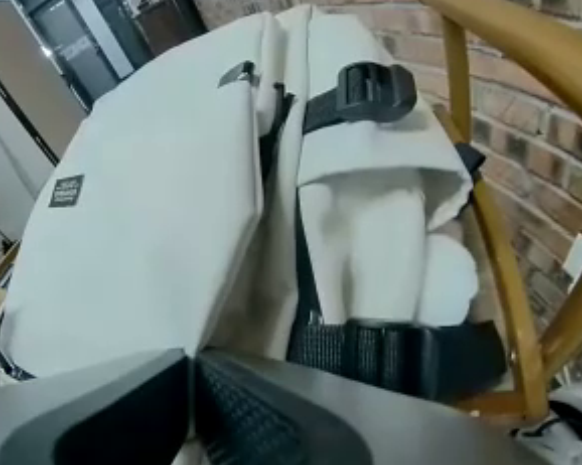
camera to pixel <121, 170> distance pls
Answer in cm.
17.8 centimeters.

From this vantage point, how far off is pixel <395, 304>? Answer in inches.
5.0 inches.

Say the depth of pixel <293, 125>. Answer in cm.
15.1 centimeters.

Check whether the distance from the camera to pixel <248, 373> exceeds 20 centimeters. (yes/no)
No.

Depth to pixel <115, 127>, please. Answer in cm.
21.6 centimeters.

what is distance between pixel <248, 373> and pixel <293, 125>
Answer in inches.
4.6 inches.

